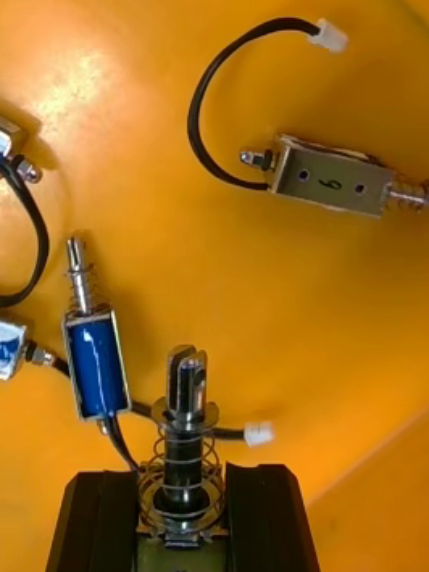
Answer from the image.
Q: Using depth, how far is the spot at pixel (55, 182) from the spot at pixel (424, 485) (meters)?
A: 0.136 meters
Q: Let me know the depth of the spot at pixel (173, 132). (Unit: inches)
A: The spot at pixel (173, 132) sits about 6.7 inches away.
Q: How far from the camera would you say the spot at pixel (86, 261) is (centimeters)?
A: Roughly 18.4 centimeters.
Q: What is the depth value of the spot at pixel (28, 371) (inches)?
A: I'd say 8.0 inches.
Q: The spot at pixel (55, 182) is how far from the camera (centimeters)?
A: I'd estimate 17.7 centimeters.
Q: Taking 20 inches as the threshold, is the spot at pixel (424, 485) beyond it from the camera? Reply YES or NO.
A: NO
